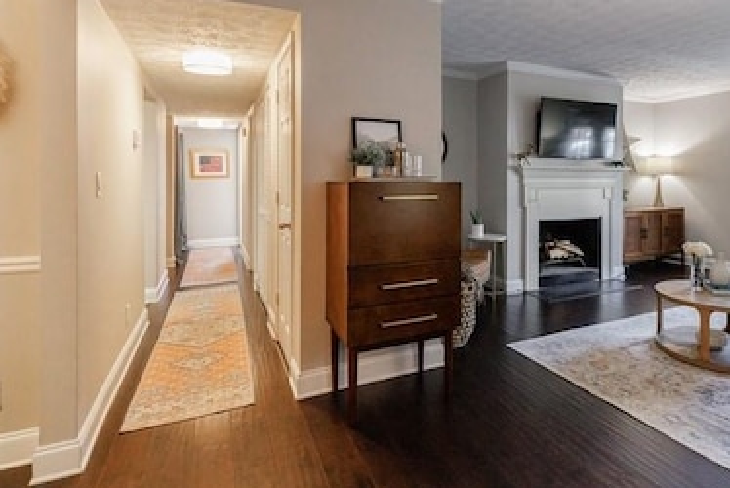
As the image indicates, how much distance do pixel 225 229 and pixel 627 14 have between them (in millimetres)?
7562

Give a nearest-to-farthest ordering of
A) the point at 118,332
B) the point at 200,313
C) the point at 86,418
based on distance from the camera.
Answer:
the point at 86,418, the point at 118,332, the point at 200,313

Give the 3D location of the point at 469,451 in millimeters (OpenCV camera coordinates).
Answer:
(498, 908, 2106)

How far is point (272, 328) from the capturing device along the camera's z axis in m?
3.98

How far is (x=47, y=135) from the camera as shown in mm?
2098

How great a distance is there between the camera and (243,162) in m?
7.74

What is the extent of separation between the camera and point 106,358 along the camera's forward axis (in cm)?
281

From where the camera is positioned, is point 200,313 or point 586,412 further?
point 200,313

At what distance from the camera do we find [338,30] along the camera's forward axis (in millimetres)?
2552

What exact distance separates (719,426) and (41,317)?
10.0ft

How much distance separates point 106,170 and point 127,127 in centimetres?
77

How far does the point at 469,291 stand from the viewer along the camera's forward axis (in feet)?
10.6

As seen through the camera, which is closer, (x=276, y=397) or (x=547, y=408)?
(x=547, y=408)

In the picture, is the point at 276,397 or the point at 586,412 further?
the point at 276,397

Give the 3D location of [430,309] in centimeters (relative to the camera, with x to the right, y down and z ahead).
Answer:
(39, 34, 250)

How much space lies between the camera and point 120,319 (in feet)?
10.4

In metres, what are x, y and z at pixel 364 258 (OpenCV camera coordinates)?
(0.03, 0.06, 2.36)

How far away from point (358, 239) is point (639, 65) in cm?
396

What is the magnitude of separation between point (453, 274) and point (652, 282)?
3735mm

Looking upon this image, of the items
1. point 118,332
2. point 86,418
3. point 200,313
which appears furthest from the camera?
point 200,313

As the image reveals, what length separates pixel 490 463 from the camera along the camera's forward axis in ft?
6.59

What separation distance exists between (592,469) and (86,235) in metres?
2.42

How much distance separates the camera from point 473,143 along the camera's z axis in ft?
16.7
